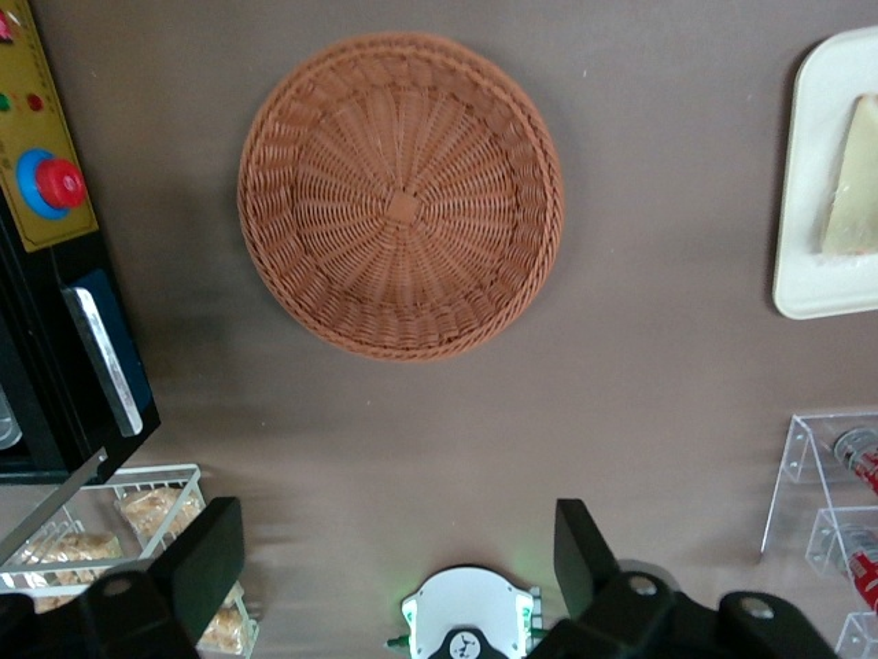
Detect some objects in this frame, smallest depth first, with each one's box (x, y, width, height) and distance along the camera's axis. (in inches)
white rectangular tray: [774, 26, 104, 293]; 18.5 in
black toaster oven: [0, 0, 159, 483]; 18.9 in
round wicker basket: [239, 33, 323, 328]; 20.1 in
packaged bread: [19, 533, 104, 55]; 23.6 in
packaged bread: [117, 487, 85, 51]; 26.0 in
clear acrylic can rack: [756, 411, 122, 248]; 26.5 in
clear acrylic can rack: [0, 464, 259, 195]; 27.7 in

